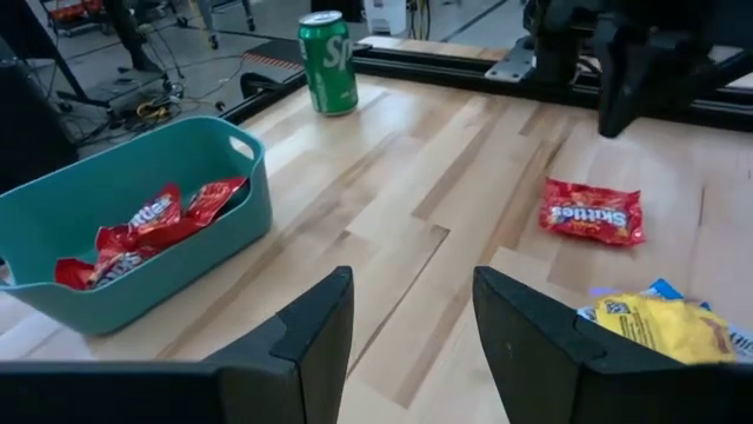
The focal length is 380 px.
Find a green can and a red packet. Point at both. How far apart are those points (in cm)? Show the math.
Green can: pixel (325, 42), depth ≈ 46.4 cm
Red packet: pixel (594, 212), depth ≈ 32.5 cm
Gap in the image plane ≈ 32.6 cm
Depth gap = 46.4 - 32.5 = 13.9 cm
Total distance = √(gap in the image plane² + depth gap²) = √(32.6² + 13.9²) = 35.4 cm
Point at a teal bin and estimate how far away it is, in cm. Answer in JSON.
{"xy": [90, 196], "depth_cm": 35.0}
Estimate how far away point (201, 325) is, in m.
0.289
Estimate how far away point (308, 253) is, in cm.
33.6
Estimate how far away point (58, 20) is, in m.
3.717
